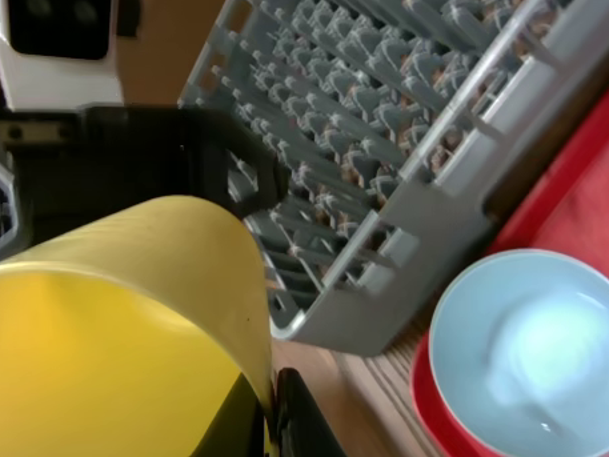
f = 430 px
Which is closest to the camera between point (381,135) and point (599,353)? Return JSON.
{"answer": "point (599,353)"}
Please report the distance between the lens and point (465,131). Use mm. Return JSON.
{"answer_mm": 290}
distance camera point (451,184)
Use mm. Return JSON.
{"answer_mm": 304}
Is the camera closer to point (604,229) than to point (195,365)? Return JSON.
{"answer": false}
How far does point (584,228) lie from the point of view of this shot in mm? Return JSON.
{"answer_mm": 293}
